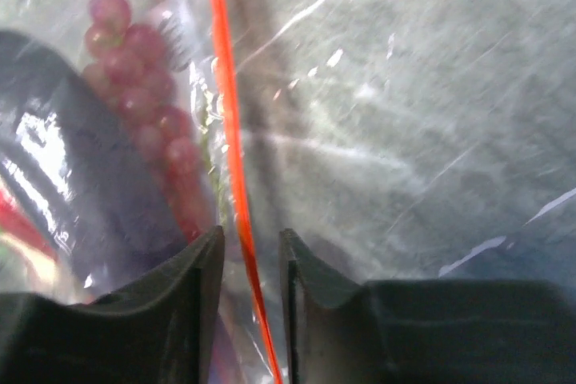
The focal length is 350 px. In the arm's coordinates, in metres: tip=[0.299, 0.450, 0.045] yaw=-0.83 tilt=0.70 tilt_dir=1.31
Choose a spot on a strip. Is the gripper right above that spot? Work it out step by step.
Strip: pixel (222, 34)
Where the gripper would land: (281, 209)
Error right in the picture ≈ -0.029 m
Error up in the picture ≈ 0.084 m
Picture right, in the arm's axes = (cos(yaw), sin(yaw)) = (cos(-0.83), sin(-0.83)) = (0.675, -0.738)
Picture up, in the arm's axes = (-sin(yaw), cos(yaw)) = (0.738, 0.675)
Move = error right · picture right + error up · picture up = -0.029 · (0.675, -0.738) + 0.084 · (0.738, 0.675) = (0.042, 0.078) m
New position = tip + move = (0.299, 0.450) + (0.042, 0.078) = (0.341, 0.528) m
Distance to move = √(0.042² + 0.078²) = 0.089 m
Lined up (within 0.02 m)? 0.089 ≥ 0.02, so no
